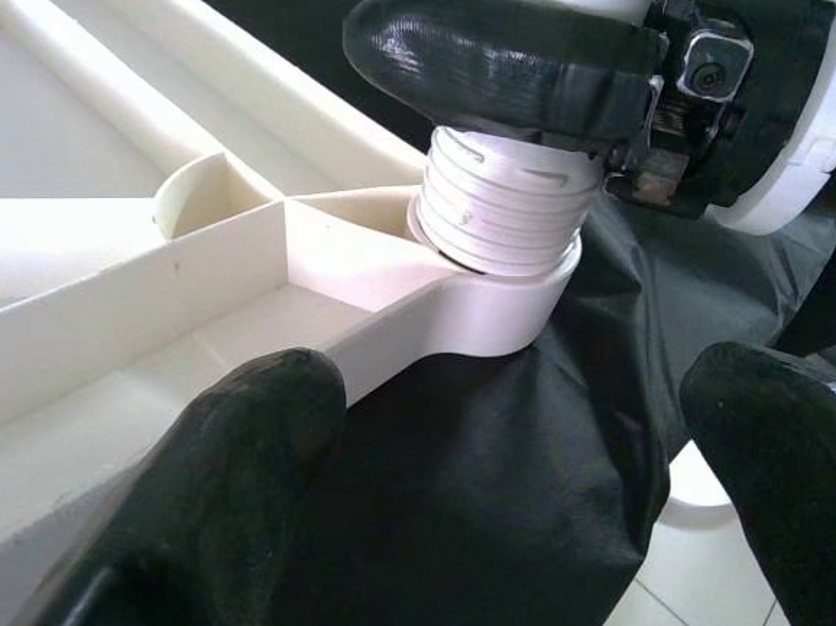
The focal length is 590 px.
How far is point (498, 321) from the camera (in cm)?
19.5
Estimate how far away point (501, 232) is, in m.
0.162
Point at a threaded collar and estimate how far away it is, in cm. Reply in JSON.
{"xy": [496, 208], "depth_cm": 15.6}
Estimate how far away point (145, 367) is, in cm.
16.2
